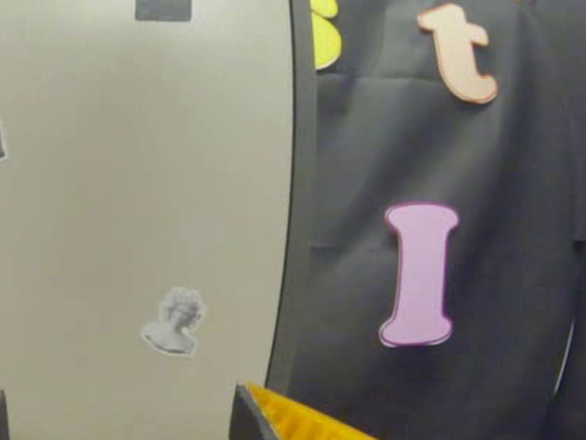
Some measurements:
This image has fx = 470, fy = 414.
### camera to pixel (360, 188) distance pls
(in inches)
The distance between the lens and pixel (360, 188) is 33 in.

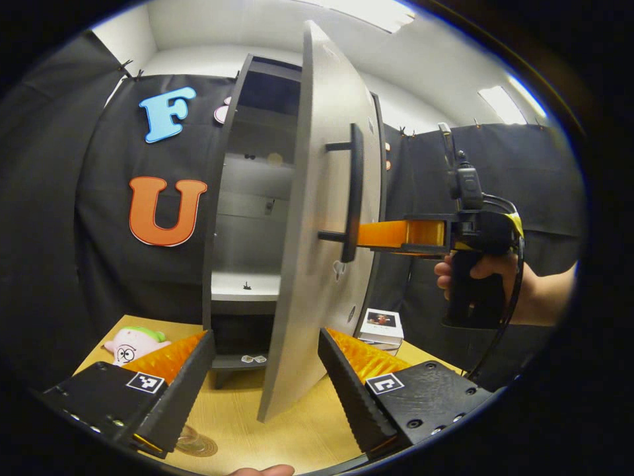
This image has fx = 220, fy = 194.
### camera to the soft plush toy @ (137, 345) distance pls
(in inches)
The distance between the lens and the soft plush toy @ (137, 345) is 13 in.

